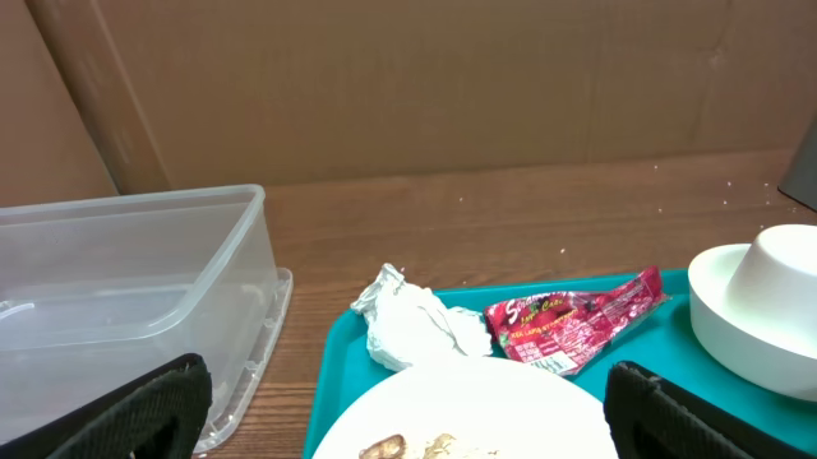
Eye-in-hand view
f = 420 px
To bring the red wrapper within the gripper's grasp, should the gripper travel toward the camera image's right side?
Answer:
yes
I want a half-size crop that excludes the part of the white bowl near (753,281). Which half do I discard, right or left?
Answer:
right
